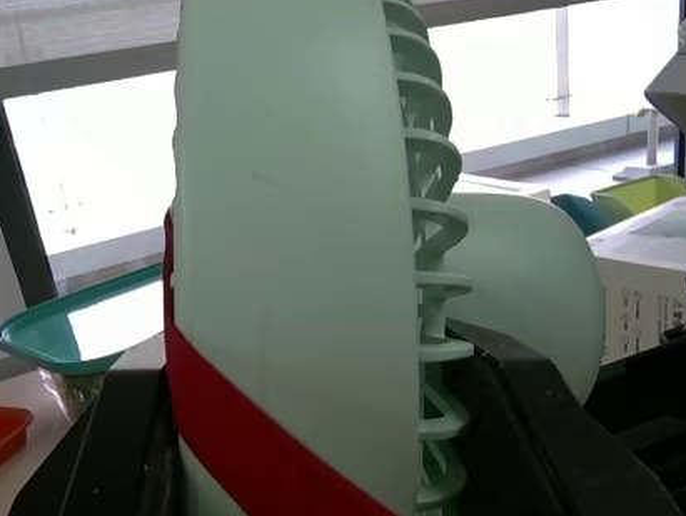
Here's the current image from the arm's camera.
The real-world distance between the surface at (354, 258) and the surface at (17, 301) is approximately 69cm.
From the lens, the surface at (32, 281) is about 66cm away.
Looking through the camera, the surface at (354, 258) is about 7cm away.
